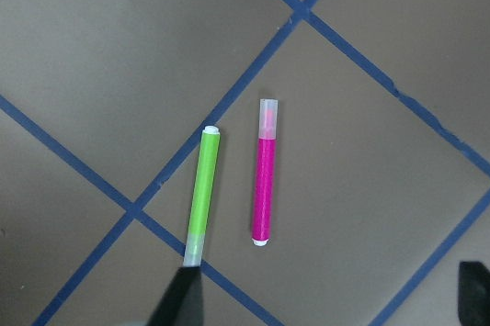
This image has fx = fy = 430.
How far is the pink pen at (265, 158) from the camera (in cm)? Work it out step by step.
Actual span: about 13.4 cm
Opposite edges: (260, 245), (269, 99)
Apparent span = sqrt((269 - 260)^2 + (245 - 99)^2) = 146 px
Distance = focal length * actual span / apparent span = 430 * 13.4 / 146 = 39.5 cm
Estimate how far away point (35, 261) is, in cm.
39.9
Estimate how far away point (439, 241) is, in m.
0.398
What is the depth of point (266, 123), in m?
0.379
